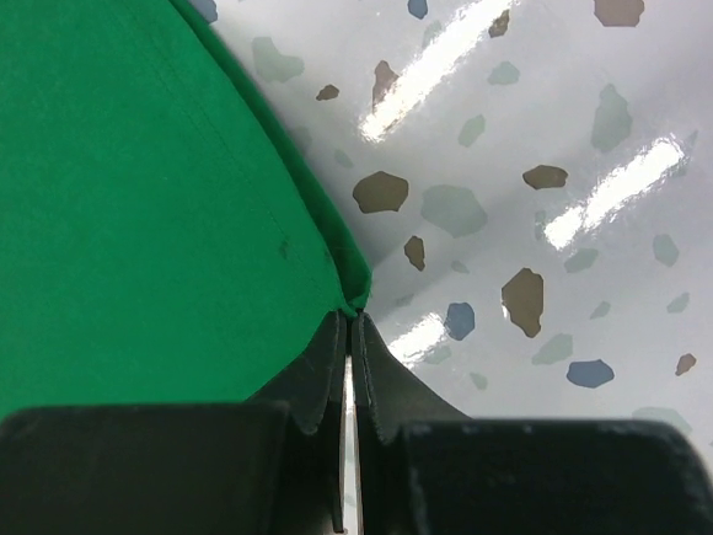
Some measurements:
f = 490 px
Prompt: So how far away from us is the spot at x=357, y=358 in this picture? Reply in plain English.
Response: Close to 10.7 centimeters.

Prompt: So how far away from us is the spot at x=700, y=277 in this picture? Reply in plain English.
Response: Close to 15.9 centimeters.

Prompt: So how far away from us is the spot at x=676, y=187 in this picture? Reply in plain English.
Response: Close to 15.3 centimeters.

Prompt: So how far away from us is the spot at x=465, y=165 in this picture? Reply in plain English.
Response: Close to 16.9 centimeters.

Prompt: So how far away from us is the spot at x=450, y=221 in this picture? Reply in plain English.
Response: Close to 17.6 centimeters.

Prompt: So how far away from us is the spot at x=470, y=249 in this picture? Reply in plain English.
Response: Close to 17.7 centimeters.

Prompt: Could you estimate how far the spot at x=81, y=203 is from the camera? Reply in plain English.
Response: Its depth is about 21.5 centimeters.

